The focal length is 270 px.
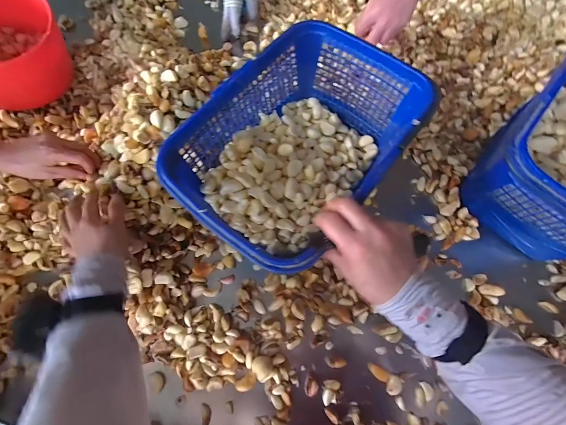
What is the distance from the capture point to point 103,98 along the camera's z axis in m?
0.53

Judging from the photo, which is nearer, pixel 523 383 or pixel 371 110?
pixel 523 383

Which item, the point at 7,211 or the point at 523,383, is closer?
the point at 523,383

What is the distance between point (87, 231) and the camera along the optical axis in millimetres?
359

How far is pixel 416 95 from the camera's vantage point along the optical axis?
0.38 m

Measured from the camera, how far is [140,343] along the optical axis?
412 mm

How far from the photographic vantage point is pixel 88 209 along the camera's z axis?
37.9 centimetres

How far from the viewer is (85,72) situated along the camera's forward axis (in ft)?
1.85

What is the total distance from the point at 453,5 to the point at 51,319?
0.96 m

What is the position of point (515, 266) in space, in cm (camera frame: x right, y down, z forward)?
(42.8, 9.9, 49.0)

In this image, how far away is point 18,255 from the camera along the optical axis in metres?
0.44

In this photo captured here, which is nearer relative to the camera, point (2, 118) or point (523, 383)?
point (523, 383)

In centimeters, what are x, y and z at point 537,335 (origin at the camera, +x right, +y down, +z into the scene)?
(40.3, 19.4, 42.1)

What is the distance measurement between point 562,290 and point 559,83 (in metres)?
0.34

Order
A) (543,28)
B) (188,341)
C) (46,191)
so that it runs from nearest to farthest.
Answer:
(188,341) → (46,191) → (543,28)

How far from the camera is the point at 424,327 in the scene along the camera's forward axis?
0.26 meters

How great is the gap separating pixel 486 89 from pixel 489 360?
0.55 m

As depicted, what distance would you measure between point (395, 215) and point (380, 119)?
203 millimetres

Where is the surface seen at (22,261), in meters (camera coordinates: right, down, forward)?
(-0.433, 0.081, 0.443)

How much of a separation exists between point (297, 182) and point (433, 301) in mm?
236

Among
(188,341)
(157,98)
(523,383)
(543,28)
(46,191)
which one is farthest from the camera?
(543,28)

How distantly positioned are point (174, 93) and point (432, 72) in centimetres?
52.3

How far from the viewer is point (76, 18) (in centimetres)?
61.5
